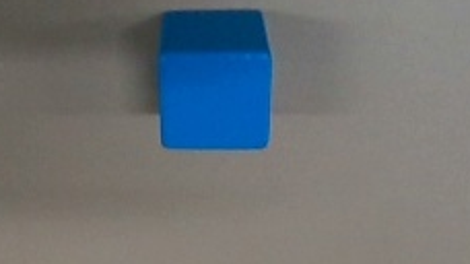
camera to the blue block distance pls
Answer in mm.
I'd estimate 350 mm.
Hey, how wide's the blue block? Answer in mm.
49 mm or so.
